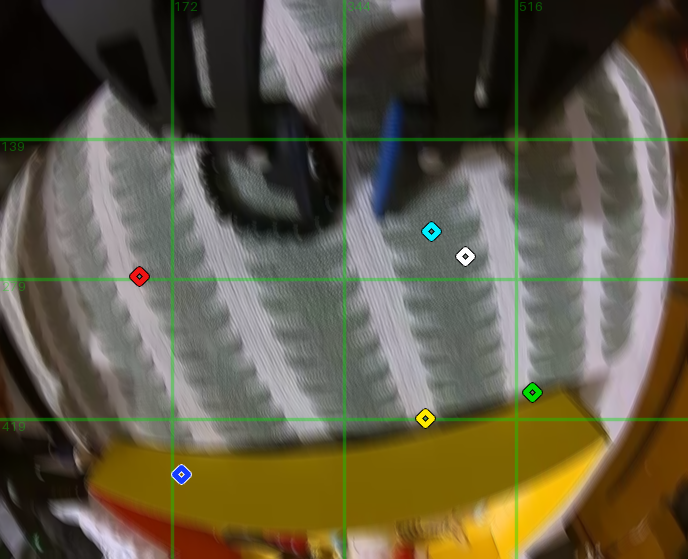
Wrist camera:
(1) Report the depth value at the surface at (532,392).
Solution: It's about 140 mm away.
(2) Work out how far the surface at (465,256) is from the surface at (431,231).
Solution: That's roughly 20 mm.
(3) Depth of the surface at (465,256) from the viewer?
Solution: It's 122 mm away.
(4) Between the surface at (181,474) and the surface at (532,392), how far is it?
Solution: Somewhere around 220 mm.
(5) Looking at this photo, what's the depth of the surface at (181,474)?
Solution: Roughly 119 mm from the viewpoint.
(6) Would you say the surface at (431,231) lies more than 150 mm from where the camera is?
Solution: No
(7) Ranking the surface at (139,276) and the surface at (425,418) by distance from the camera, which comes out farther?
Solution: Farther: the surface at (425,418)
